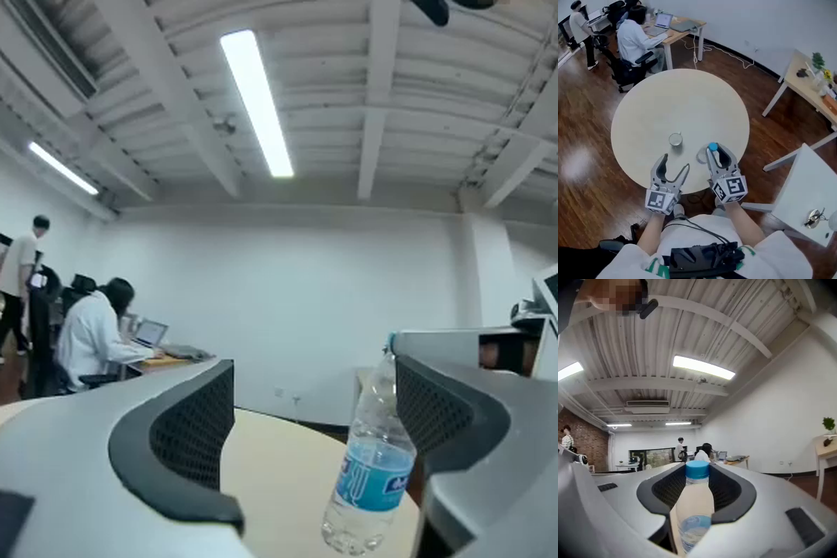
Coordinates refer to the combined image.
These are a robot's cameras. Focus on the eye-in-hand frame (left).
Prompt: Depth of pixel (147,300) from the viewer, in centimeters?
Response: 310.5 centimeters

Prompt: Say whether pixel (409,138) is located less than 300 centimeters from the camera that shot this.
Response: yep

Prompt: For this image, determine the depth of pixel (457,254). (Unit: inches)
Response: 82.3 inches

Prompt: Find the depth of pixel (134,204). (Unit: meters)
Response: 3.617 meters

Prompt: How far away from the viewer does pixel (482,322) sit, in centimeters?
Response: 166.6 centimeters

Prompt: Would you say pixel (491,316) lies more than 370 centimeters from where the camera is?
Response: nope

